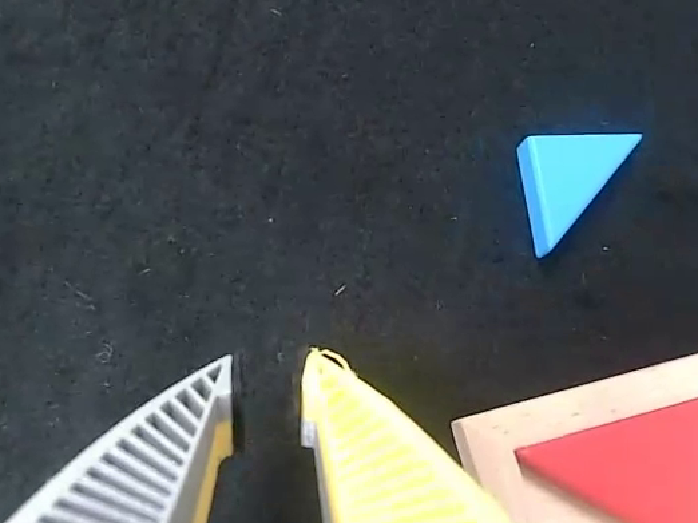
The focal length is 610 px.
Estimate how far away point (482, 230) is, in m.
0.17
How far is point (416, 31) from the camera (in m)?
0.19
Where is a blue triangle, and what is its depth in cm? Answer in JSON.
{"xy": [566, 183], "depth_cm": 16.4}
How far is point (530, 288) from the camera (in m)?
0.16
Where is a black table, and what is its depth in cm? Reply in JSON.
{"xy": [59, 129], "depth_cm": 17.4}
